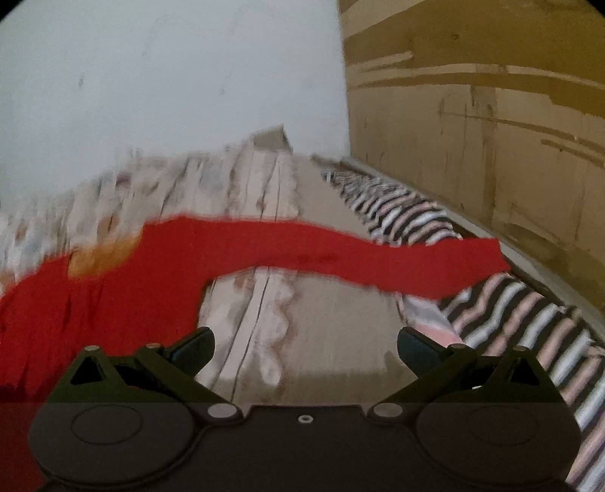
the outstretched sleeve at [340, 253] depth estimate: 0.35 m
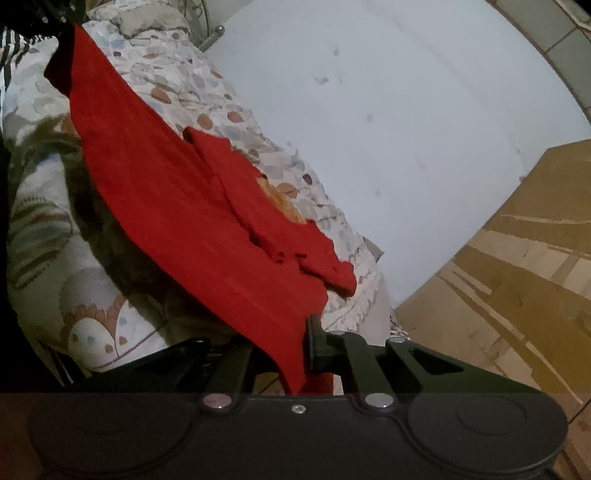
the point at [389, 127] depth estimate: 1.52 m
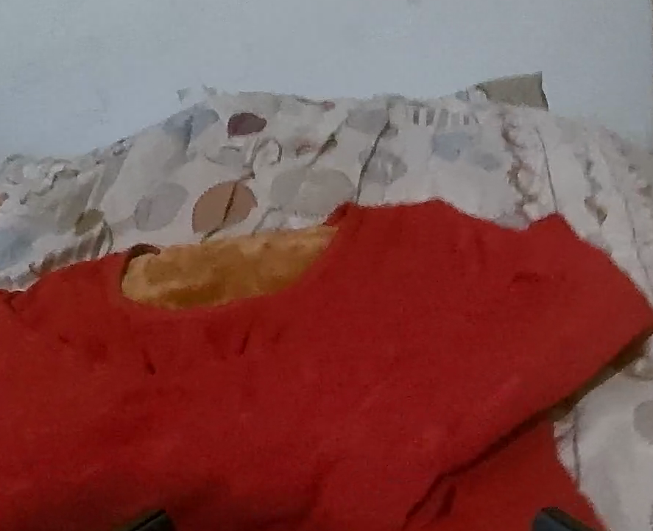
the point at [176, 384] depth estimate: 0.26 m
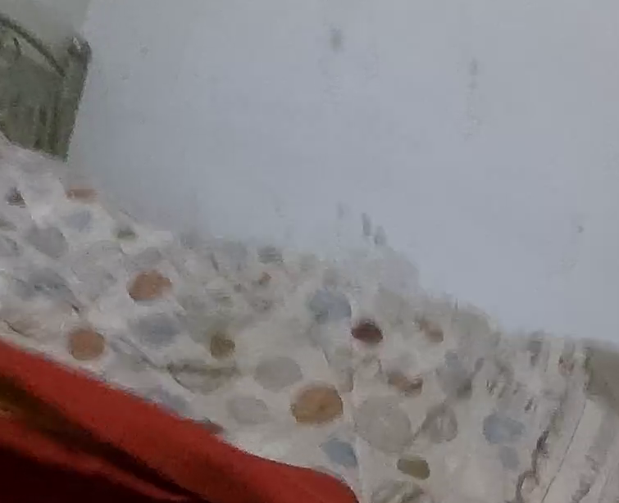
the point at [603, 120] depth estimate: 1.40 m
